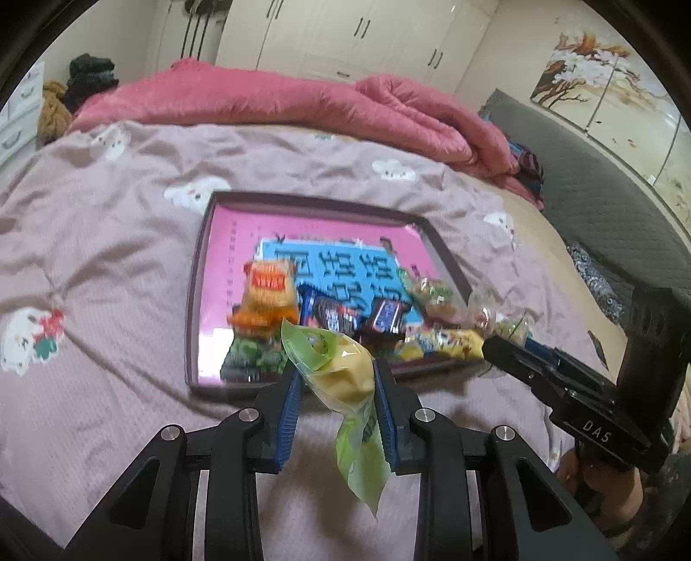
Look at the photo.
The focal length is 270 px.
How far off is point (341, 67) from whoever took this picture? (Unit: cm) Answer: roughly 177 cm
I'd like the distance from the camera to point (183, 99). (Unit: cm) Answer: roughly 41 cm
Point (341, 67) is how far from point (189, 219)? (Unit: cm) Answer: roughly 251 cm
Is point (201, 121) farther from the camera than point (371, 461), or is it the other way around? Answer: point (201, 121)
Compare point (304, 279) with point (254, 313): which one is closer to the camera? Answer: point (254, 313)
Quick one: depth of point (189, 219)? (Unit: cm) Answer: roughly 25 cm
Estimate the distance that separates point (201, 121) and point (371, 461). (Unit: cm) Answer: roughly 67 cm
Length of the straight line joining point (254, 313) and point (304, 279)? (Unit: cm) Answer: roughly 10 cm
